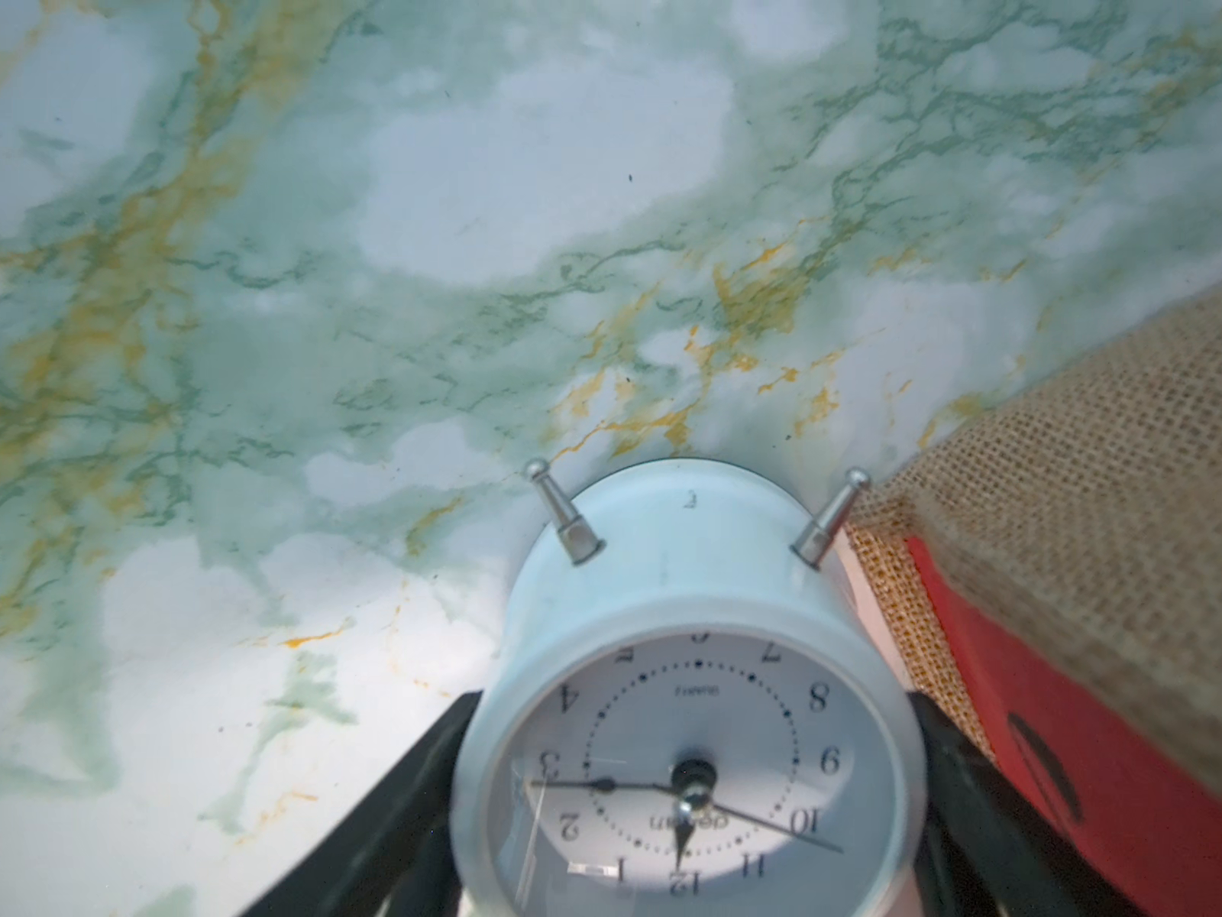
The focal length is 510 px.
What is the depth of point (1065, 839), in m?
0.064
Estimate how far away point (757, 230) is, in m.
0.117
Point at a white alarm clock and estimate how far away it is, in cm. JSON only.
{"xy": [692, 762], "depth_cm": 9.0}
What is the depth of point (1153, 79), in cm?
12.1
